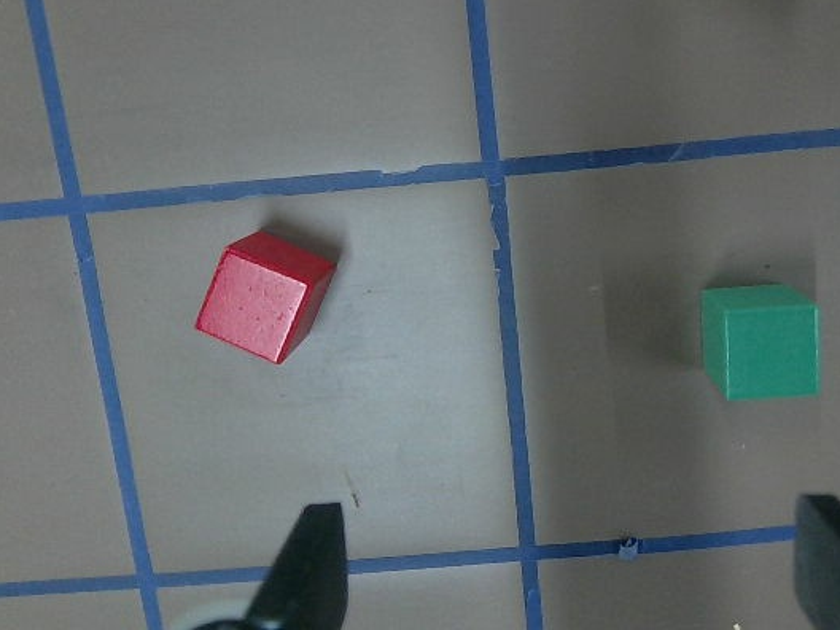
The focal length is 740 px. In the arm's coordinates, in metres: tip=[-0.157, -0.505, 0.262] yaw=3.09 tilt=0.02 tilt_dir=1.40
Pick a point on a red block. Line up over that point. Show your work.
Red block: pixel (268, 288)
Spot straight below the gripper: (533, 287)
Gap right in the picture ≈ -0.137 m
Gap up in the picture ≈ 0.011 m
Picture right, in the arm's axes = (cos(yaw), sin(yaw)) = (cos(3.09), sin(3.09)) = (-0.999, 0.052)
Picture up, in the arm's axes = (-sin(yaw), cos(yaw)) = (-0.052, -0.999)
Move = gap right · picture right + gap up · picture up = -0.137 · (-0.999, 0.052) + 0.011 · (-0.052, -0.999) = (0.136, -0.018) m
Goal = tip + move = (-0.157, -0.505) + (0.136, -0.018) = (-0.021, -0.523) m
Distance to move = √(0.136² + (-0.018)²) = 0.137 m
Lined up before moving (within 0.02 m)? 0.137 ≥ 0.02, so no
